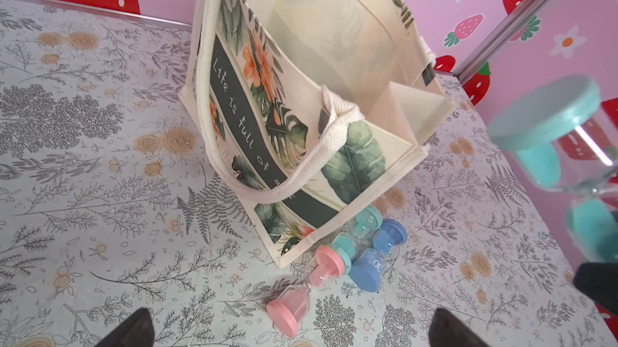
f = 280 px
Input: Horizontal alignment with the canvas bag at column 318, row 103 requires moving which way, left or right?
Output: right
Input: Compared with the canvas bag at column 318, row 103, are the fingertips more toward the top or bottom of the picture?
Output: bottom
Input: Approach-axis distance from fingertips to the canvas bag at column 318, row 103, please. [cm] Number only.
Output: 13.2
